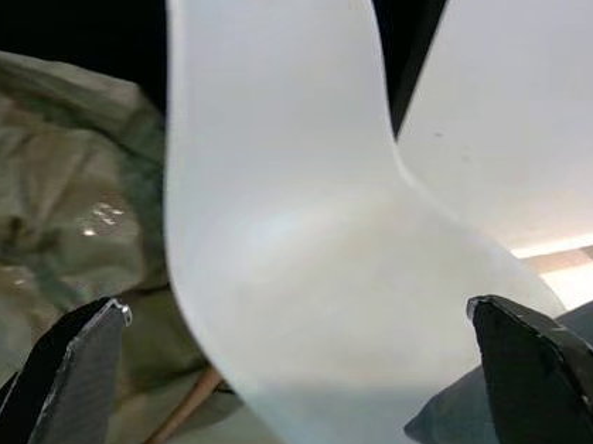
Please compare the point at (143, 440) and the point at (241, 341) and say which is nearer to the camera.
=> the point at (241, 341)
Along the camera's viewing axis, how much farther is the point at (314, 252) than the point at (123, 225)?
=> 14.4 cm
What depth does the camera see the point at (484, 86) at?
=> 94.7 cm
How far apart are the point at (143, 440) and the point at (413, 259) in real space, point to point?
=> 45.3 cm
